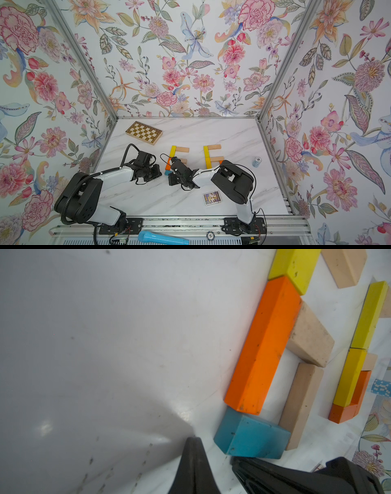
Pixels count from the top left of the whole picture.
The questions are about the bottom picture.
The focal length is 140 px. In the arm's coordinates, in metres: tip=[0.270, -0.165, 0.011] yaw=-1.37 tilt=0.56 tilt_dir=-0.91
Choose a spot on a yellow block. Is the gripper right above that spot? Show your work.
Yellow block: pixel (294, 268)
Spot straight below the gripper: (192, 443)
Gap right in the image ≈ 0.066 m
Gap up in the image ≈ 0.109 m
Image right, in the arm's axes = (cos(yaw), sin(yaw)) = (cos(-1.37), sin(-1.37)) = (0.199, -0.980)
Image up, in the arm's axes = (-sin(yaw), cos(yaw)) = (0.980, 0.199)
Move = gap right × image right + gap up × image up = 0.066 × (0.199, -0.980) + 0.109 × (0.980, 0.199) = (0.120, -0.043) m
Target = tip + move = (0.270, -0.165) + (0.120, -0.043) = (0.390, -0.208) m
Length of the move = √(0.120² + (-0.043)²) = 0.127 m
Lined up (within 0.02 m)? 0.127 ≥ 0.02, so no
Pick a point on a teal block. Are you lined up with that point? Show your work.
Teal block: pixel (252, 440)
Spot straight below the gripper: (192, 443)
Gap right in the image ≈ 0.044 m
Gap up in the image ≈ -0.005 m, after correcting for the viewing angle (in raw pixels, the point is above the landing spot)
Image right, in the arm's axes = (cos(yaw), sin(yaw)) = (cos(-1.37), sin(-1.37)) = (0.199, -0.980)
Image up, in the arm's axes = (-sin(yaw), cos(yaw)) = (0.980, 0.199)
Move = gap right × image right + gap up × image up = 0.044 × (0.199, -0.980) + (-0.005) × (0.980, 0.199) = (0.004, -0.044) m
Target = tip + move = (0.270, -0.165) + (0.004, -0.044) = (0.274, -0.209) m
Length of the move = √(0.004² + (-0.044)²) = 0.044 m
Lined up (within 0.02 m)? 0.044 ≥ 0.02, so no
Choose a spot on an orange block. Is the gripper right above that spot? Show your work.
Orange block: pixel (264, 348)
Spot straight below the gripper: (192, 443)
Gap right in the image ≈ 0.046 m
Gap up in the image ≈ 0.062 m
Image right, in the arm's axes = (cos(yaw), sin(yaw)) = (cos(-1.37), sin(-1.37)) = (0.199, -0.980)
Image up, in the arm's axes = (-sin(yaw), cos(yaw)) = (0.980, 0.199)
Move = gap right × image right + gap up × image up = 0.046 × (0.199, -0.980) + 0.062 × (0.980, 0.199) = (0.070, -0.033) m
Target = tip + move = (0.270, -0.165) + (0.070, -0.033) = (0.340, -0.198) m
Length of the move = √(0.070² + (-0.033)²) = 0.077 m
Lined up (within 0.02 m)? 0.077 ≥ 0.02, so no
